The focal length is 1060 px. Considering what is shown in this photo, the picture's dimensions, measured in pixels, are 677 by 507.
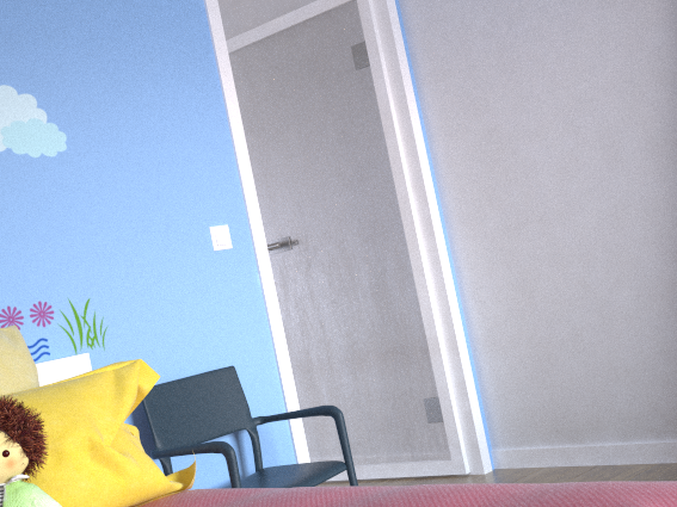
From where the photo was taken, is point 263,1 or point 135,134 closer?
point 135,134

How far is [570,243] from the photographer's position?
397 cm

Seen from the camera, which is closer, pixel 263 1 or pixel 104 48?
pixel 104 48

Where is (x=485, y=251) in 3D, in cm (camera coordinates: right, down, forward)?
(59, -1, 424)

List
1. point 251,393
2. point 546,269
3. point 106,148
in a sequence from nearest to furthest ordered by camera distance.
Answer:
point 106,148
point 251,393
point 546,269

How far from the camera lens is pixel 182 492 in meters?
2.38

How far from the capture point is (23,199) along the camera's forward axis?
118 inches

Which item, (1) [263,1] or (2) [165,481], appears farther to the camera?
(1) [263,1]

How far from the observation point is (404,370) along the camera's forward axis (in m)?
4.44

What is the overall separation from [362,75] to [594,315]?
1.38 m

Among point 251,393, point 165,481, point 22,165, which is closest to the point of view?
point 165,481

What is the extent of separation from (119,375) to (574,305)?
2090mm

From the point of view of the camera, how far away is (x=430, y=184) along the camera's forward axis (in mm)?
4319

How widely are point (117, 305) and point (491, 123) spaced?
174 cm

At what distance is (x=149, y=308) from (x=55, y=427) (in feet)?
3.59

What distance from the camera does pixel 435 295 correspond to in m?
4.31

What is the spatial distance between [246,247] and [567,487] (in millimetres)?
2039

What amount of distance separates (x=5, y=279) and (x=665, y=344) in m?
2.26

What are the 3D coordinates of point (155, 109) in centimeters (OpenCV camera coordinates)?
(-59, -46, 338)

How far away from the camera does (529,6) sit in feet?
13.0

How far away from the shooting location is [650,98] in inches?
145

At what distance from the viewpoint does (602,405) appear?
3957mm

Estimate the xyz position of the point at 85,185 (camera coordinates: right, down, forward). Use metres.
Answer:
(-0.75, -0.20, 3.14)
